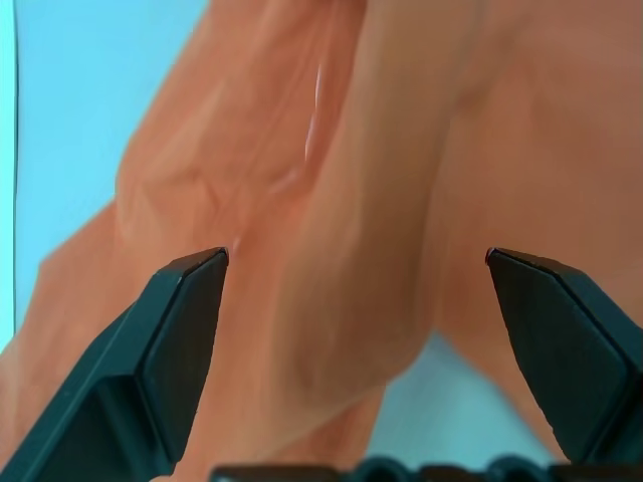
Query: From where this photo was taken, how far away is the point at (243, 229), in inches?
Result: 6.3 in
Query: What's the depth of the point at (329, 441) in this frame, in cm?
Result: 13.3 cm
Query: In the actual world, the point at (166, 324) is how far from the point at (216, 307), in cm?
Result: 3.0 cm
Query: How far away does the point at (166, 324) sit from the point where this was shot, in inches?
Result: 2.7 in
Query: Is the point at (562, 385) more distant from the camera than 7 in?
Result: No
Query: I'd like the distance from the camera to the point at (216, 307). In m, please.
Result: 0.098 m
